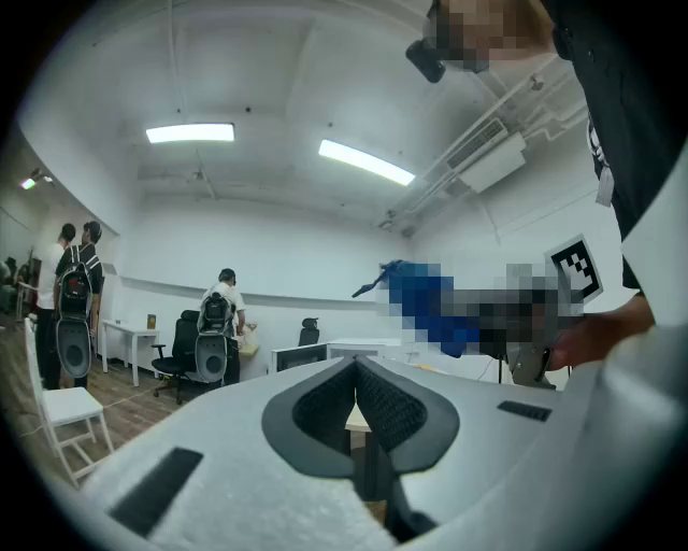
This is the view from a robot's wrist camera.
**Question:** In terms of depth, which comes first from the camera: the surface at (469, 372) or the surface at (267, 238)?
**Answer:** The surface at (469, 372)

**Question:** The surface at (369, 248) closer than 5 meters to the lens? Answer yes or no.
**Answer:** Yes

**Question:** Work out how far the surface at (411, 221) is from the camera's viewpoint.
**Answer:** 3.17 meters

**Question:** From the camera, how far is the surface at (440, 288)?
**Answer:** 0.17 meters

